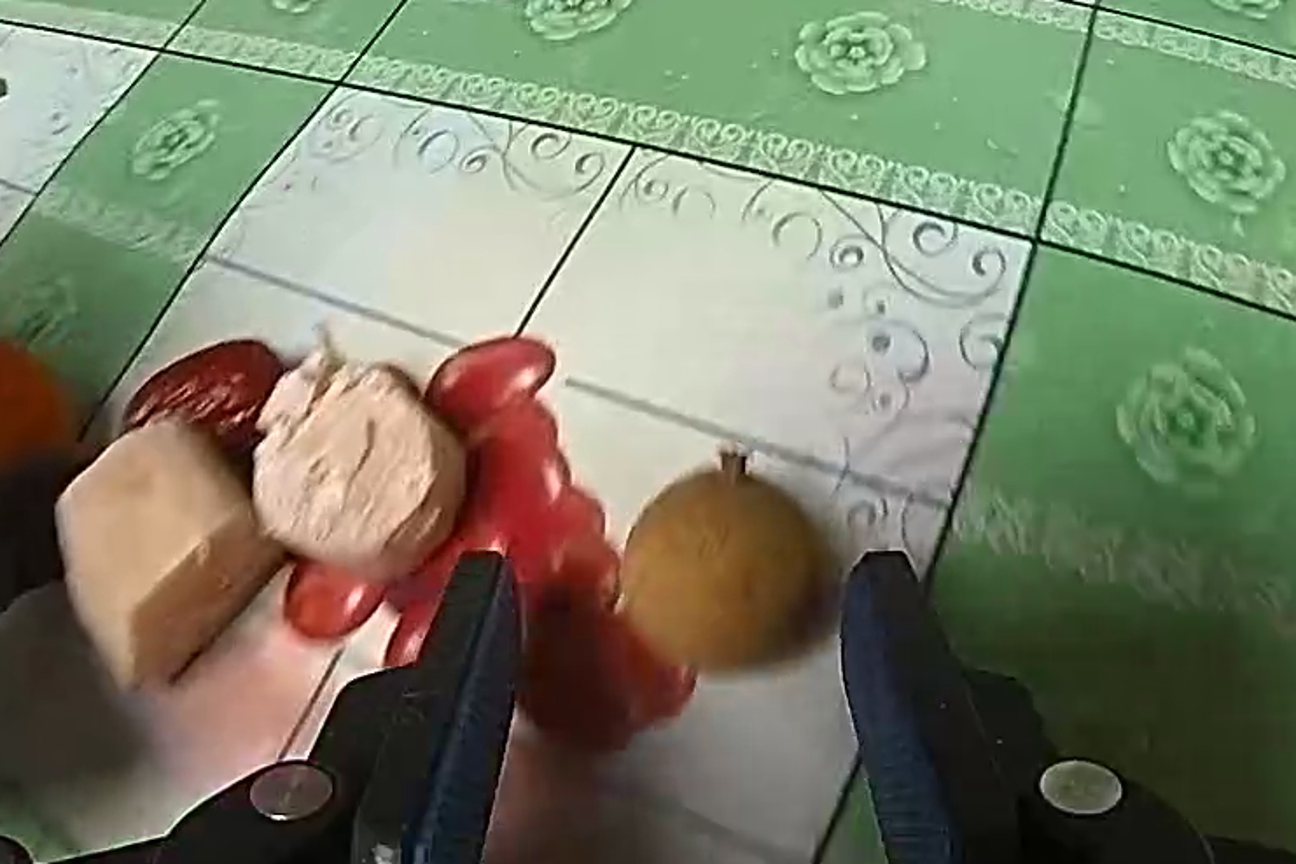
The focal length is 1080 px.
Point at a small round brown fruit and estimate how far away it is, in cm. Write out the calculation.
Position in the image: (726, 574)
Edge pixels: (652, 647), (794, 504)
Apparent size = √((794 - 652)² + (647 - 504)²) = 202 px
Actual size ≈ 2.3 cm
Depth = focal length · actual size / apparent size = 1080 · 2.3 / 202 = 12.3 cm
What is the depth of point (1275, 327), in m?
0.143
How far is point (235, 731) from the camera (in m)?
0.133
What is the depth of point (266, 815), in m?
0.074
